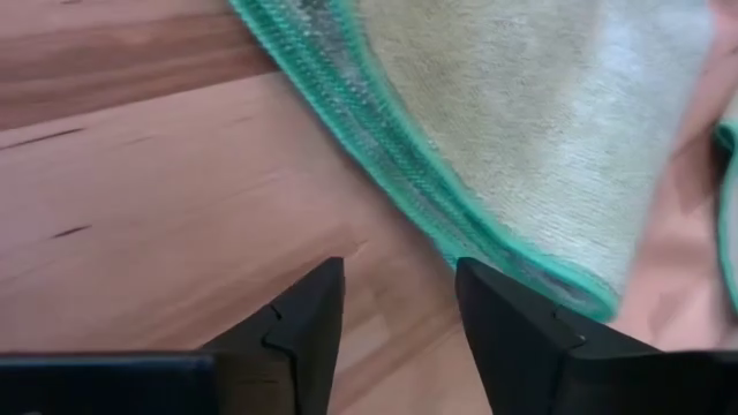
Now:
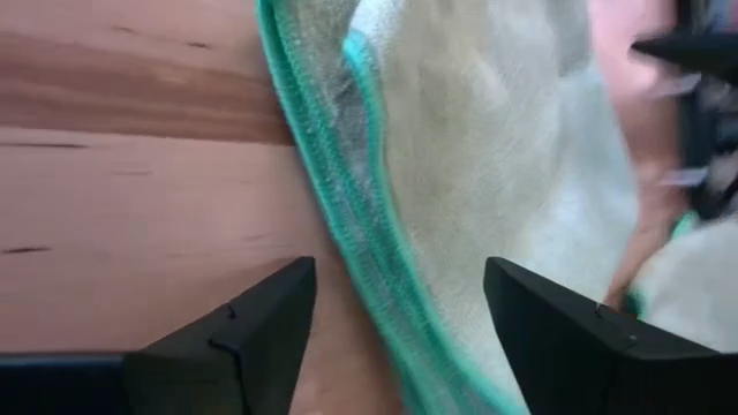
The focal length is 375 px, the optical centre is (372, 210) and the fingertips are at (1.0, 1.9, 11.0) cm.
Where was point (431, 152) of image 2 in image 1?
[426, 29]
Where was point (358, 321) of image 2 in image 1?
[394, 223]
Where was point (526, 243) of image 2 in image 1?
[565, 104]
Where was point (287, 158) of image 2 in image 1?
[276, 83]
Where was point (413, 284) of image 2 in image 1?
[441, 177]
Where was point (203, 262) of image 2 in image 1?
[229, 205]
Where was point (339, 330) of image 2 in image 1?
[379, 236]
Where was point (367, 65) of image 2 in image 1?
out of view
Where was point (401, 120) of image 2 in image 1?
[379, 7]
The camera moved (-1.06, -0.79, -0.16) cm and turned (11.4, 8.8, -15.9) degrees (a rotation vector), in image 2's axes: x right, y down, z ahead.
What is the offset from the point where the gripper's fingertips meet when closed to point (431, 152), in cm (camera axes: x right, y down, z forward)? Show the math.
Same point in image 1: (426, 29)
Lens distortion: small
With the camera's turn undone = (426, 29) rotated by (-11.4, -8.8, 15.9) degrees = (401, 127)
Parallax in x = 401 - 431 = -30 px
Pixels from centre = 401 - 372 = 29 px
Depth = (focal length * move right - pixels from centre * move ahead) / parallax = (375 * (-1.06) - 29 * (-0.16)) / (-30) = (-397.5 - (-4.64)) / (-30) = -392.86 / (-30) = 13.1 cm
Right of the camera = (x - centre x) * depth / focal length = (431 - 372) * 13.1 / 375 = 2.1 cm
Down from the camera = (y - centre y) * depth / focal length = (152 - 210) * 13.1 / 375 = -2.0 cm
Offset = (right, down, depth) - fingertips = (2.1, -2.0, 13.1) - (1.0, 1.9, 11.0) = (1.1, -3.9, 2.1) cm
Between the fingers? no
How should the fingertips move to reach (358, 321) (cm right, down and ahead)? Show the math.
Same point in image 1: (394, 223)
Lens distortion: small
With the camera's turn undone = (394, 223) rotated by (-11.4, -8.8, 15.9) degrees = (321, 296)
Parallax in x = 321 - 358 = -37 px
Pixels from centre = 321 - 372 = -51 px
Depth = (focal length * move right - pixels from centre * move ahead) / parallax = (375 * (-1.06) - (-51) * (-0.16)) / (-37) = (-397.5 - 8.16) / (-37) = -405.66 / (-37) = 11.0 cm
Right of the camera = (x - centre x) * depth / focal length = (358 - 372) * 11.0 / 375 = -0.4 cm
Down from the camera = (y - centre y) * depth / focal length = (321 - 210) * 11.0 / 375 = 3.3 cm
Offset = (right, down, depth) - fingertips = (-0.4, 3.3, 11.0) - (1.0, 1.9, 11.0) = (-1.4, 1.4, 0.0) cm
Between the fingers? maybe
